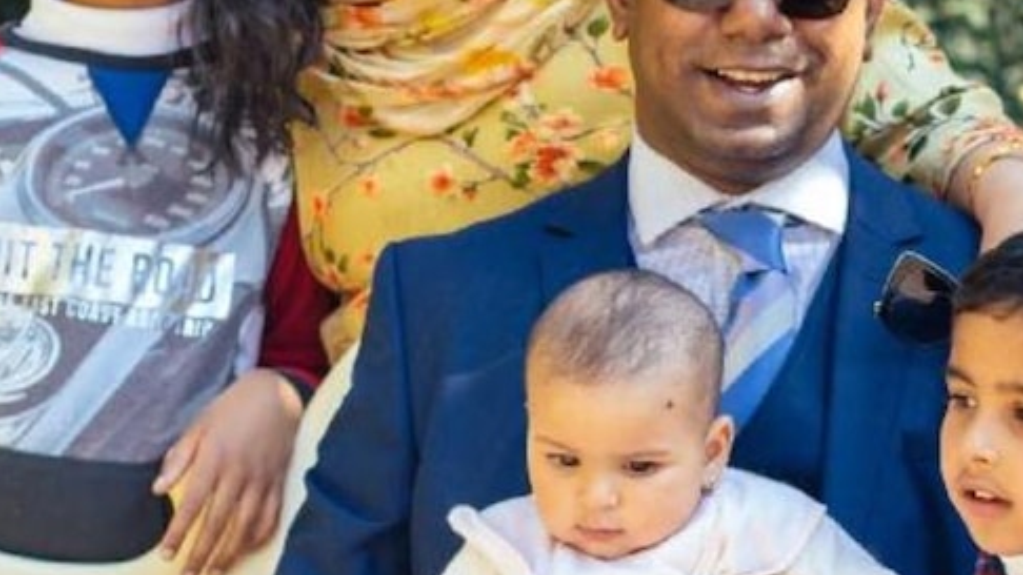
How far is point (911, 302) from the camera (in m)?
3.486
